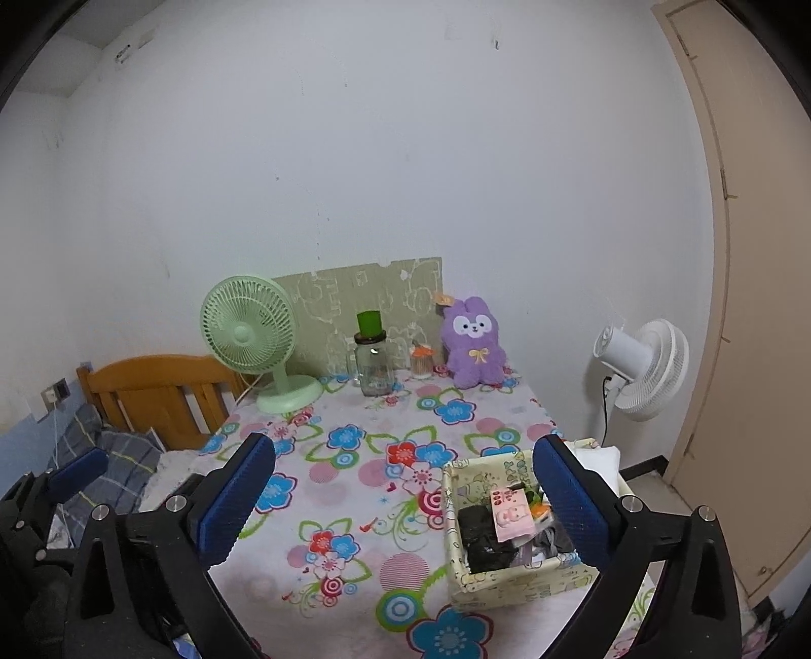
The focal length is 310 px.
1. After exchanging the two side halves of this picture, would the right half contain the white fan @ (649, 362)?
No
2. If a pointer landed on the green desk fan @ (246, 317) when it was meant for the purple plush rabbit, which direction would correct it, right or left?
Right
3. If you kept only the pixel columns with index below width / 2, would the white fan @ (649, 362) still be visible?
No
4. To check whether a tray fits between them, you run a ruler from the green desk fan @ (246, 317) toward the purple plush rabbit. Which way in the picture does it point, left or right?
Right
